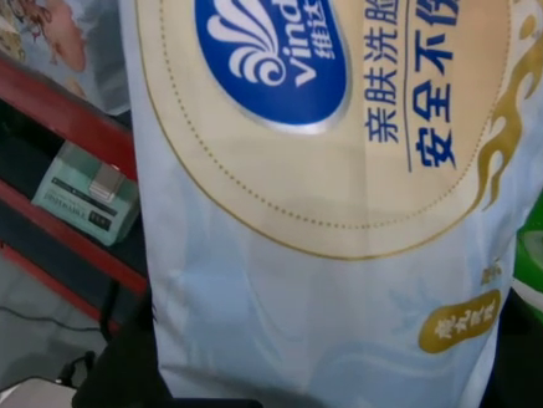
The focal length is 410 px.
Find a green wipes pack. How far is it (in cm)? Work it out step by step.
Pixel: (88, 194)
Edge pixels: (47, 170), (133, 220)
Span in the image = √((133 − 47)² + (220 − 170)²) = 99 px
Physical span ≈ 18.2 cm
Distance from the camera = focal length × physical span ÷ span in the image = 410 × 18.2 ÷ 99 = 75.4 cm
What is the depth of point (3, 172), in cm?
82.9
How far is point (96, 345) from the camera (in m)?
1.214
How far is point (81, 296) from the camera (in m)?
1.187
